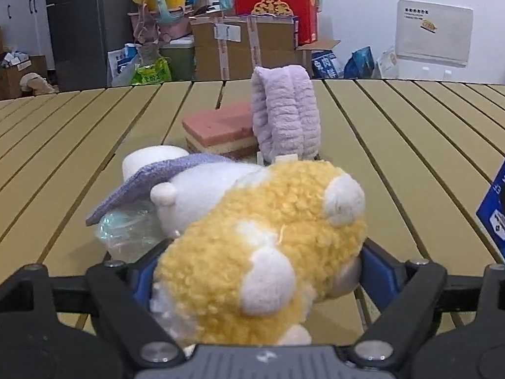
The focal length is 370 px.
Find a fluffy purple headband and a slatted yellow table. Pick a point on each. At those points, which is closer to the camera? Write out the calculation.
Fluffy purple headband: at (283, 112), depth ≈ 35.1 cm
Slatted yellow table: at (25, 146), depth ≈ 44.2 cm
Compare the depths: 35.1 < 44.2
Closer: fluffy purple headband
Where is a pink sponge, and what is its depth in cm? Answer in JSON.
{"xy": [222, 132], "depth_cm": 38.0}
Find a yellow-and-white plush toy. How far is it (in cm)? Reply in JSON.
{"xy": [271, 245], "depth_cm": 11.0}
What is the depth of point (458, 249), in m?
0.254
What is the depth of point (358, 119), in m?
0.493
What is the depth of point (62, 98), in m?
0.640
